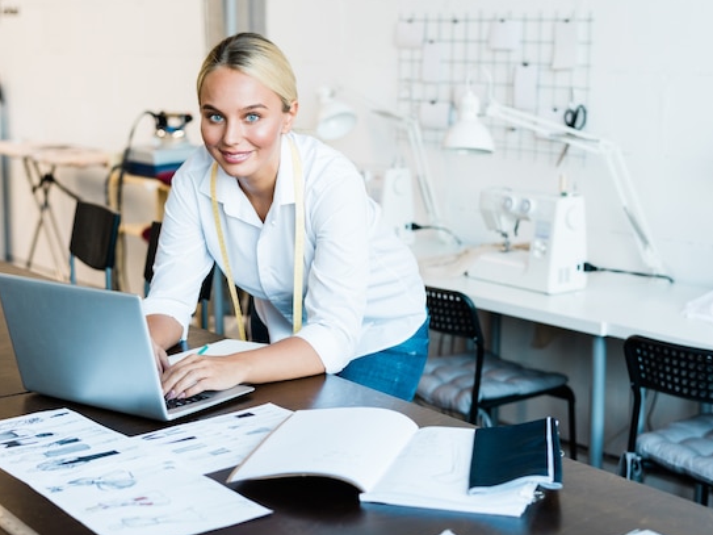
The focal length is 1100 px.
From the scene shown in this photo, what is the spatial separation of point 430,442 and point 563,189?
1.67m

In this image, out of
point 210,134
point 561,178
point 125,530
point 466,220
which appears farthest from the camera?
point 466,220

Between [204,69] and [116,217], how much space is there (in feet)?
3.85

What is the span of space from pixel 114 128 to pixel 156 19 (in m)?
0.69

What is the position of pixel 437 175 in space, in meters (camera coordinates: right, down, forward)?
(0.29, -0.33, 3.95)

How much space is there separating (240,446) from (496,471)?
0.39 m

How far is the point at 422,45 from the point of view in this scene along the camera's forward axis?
391 centimetres

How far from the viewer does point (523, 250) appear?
3316mm

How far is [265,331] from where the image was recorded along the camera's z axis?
2410 millimetres

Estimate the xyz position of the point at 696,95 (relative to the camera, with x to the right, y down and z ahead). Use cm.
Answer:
(98, -49, 316)

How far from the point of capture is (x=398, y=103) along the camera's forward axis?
13.3ft

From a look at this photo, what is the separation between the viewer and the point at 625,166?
336 centimetres

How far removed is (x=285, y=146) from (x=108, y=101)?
150 inches

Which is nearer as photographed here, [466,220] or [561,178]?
[561,178]

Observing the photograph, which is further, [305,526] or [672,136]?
[672,136]

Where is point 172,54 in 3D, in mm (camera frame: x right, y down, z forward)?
(-868, -1005, 5171)

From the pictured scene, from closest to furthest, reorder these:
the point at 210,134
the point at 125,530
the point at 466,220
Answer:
the point at 125,530
the point at 210,134
the point at 466,220

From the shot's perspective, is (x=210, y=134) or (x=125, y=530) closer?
(x=125, y=530)

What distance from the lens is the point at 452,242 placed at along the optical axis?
388cm

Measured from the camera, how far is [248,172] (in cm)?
204

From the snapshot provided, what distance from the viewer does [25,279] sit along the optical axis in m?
1.74

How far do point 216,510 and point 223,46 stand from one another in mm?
961

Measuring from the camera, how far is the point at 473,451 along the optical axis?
4.95 feet
